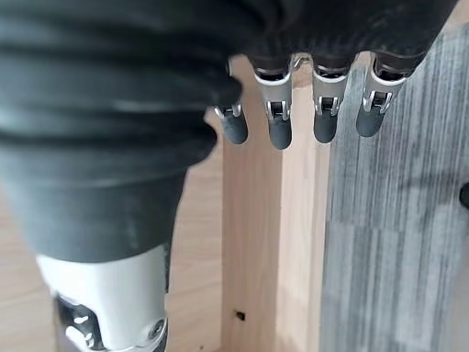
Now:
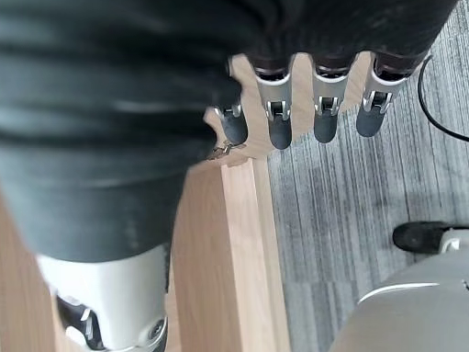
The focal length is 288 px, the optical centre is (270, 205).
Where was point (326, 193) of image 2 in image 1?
[394, 132]
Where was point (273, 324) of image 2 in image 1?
[310, 257]
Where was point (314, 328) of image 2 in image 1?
[350, 268]
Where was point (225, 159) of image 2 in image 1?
hidden
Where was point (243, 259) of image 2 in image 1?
[291, 191]
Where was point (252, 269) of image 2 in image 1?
[299, 202]
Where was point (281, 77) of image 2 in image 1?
on the gripper
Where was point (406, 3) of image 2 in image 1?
on the gripper
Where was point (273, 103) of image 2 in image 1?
on the gripper
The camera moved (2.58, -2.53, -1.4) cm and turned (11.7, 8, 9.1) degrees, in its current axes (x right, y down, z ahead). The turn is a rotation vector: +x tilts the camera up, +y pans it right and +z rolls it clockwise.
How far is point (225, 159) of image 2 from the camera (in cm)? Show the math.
Match in image 1: hidden, so can't triangulate
Depth by eye ≈ 70.7 cm
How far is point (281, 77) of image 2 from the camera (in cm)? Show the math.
Match in image 1: it moves with the camera, so can't triangulate
Depth by eye ≈ 11.5 cm
